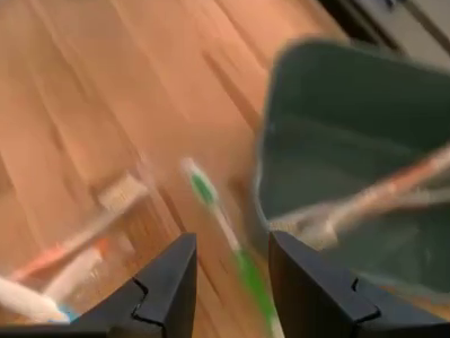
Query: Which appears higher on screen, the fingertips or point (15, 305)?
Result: In the image, the fingertips appear higher than point (15, 305).
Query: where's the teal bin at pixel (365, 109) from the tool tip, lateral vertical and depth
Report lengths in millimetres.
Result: Measured from the fingertips in the gripper frame, the teal bin lies 110 mm right, 11 mm up and 177 mm forward.
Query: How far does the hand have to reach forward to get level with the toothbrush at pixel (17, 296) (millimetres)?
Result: Counting only the direction the gripper points, the toothbrush at pixel (17, 296) is ahead of the jaw tips by 78 mm.
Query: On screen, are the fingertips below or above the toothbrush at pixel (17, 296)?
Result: The fingertips appear above the toothbrush at pixel (17, 296) in the 2D image.
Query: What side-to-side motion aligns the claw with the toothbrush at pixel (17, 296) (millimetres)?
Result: The horizontal offset in the image from the tool tip to the toothbrush at pixel (17, 296) is 119 mm left.
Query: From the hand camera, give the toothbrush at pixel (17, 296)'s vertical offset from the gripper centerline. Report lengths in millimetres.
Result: To bring the jaws onto the toothbrush at pixel (17, 296) vertically in the wrist view, the gripper should travel 81 mm down.
